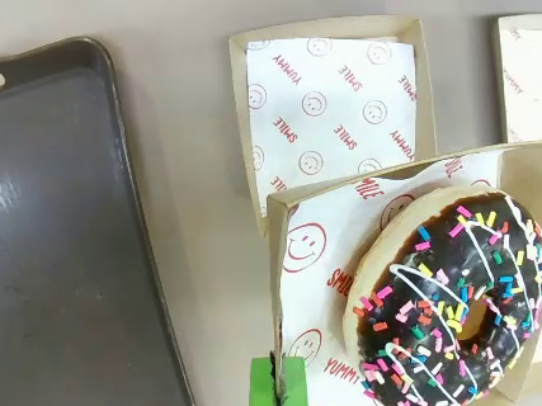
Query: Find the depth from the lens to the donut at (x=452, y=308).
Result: 14.0 centimeters.
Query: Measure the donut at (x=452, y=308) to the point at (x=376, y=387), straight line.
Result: 3.8 centimeters.
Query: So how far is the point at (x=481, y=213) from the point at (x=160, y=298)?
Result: 28.2 centimeters.
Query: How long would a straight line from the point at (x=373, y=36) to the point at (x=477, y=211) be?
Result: 22.0 centimeters.
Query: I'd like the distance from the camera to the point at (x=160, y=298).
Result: 36.0 centimeters.
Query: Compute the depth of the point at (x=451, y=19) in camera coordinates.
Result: 31.2 centimeters.
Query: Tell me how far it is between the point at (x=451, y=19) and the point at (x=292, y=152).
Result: 16.0 centimeters.
